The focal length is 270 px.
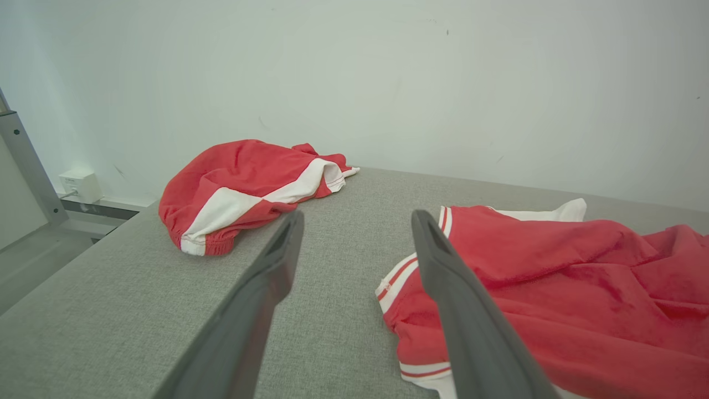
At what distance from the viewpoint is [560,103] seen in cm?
56.8

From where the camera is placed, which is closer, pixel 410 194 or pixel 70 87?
pixel 410 194

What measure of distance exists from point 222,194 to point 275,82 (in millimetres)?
451

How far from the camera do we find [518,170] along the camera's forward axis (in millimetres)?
644

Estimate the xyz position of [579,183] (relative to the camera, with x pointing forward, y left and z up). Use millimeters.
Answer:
(640, -545, 69)

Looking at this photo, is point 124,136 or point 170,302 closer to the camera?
point 170,302

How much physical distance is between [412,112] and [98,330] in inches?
24.26

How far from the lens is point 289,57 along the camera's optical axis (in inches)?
23.10

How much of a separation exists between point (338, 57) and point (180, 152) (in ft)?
1.61

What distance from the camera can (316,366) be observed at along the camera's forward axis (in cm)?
19.1

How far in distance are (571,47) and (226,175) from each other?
2.255ft

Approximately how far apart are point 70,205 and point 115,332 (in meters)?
0.92

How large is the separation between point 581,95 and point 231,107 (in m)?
0.79

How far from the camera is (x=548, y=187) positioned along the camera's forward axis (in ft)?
2.14

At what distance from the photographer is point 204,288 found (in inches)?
9.30

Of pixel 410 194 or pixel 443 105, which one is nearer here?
pixel 410 194

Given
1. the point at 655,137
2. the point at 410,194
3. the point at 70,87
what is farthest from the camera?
the point at 70,87

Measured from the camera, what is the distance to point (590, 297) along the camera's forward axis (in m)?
0.22

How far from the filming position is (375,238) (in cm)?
29.9

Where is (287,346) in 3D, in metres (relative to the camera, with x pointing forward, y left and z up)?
(0.201, 0.051, -0.102)

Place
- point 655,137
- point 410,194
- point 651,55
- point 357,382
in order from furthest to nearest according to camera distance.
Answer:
point 655,137
point 651,55
point 410,194
point 357,382

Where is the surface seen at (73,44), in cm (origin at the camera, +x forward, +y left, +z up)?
(61.7, 69.7, 41.4)

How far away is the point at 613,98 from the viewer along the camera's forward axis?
55.1cm
